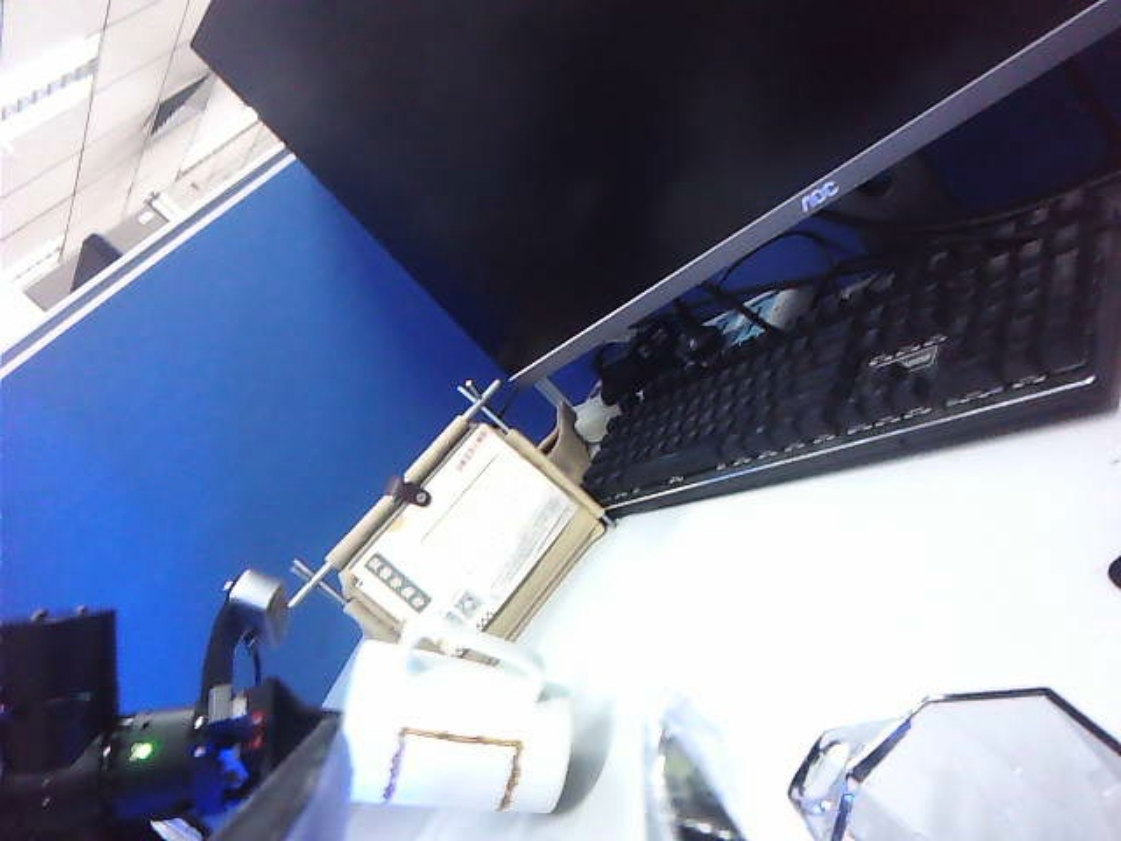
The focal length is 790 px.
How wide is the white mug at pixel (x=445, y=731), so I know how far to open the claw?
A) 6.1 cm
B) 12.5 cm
B
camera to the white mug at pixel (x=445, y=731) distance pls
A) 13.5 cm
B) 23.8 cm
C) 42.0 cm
C
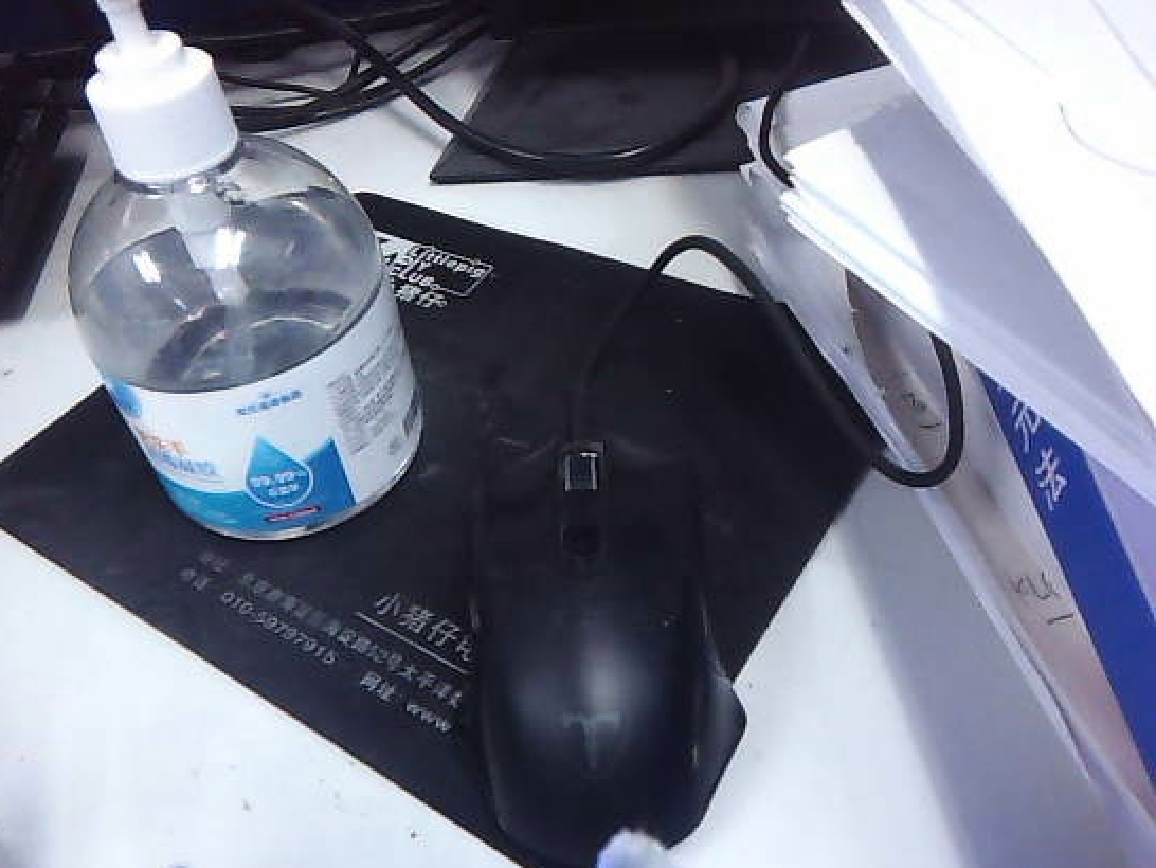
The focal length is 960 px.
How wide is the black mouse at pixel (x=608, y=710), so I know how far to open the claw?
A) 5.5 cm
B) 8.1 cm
A
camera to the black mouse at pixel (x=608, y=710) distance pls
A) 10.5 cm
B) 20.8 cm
B
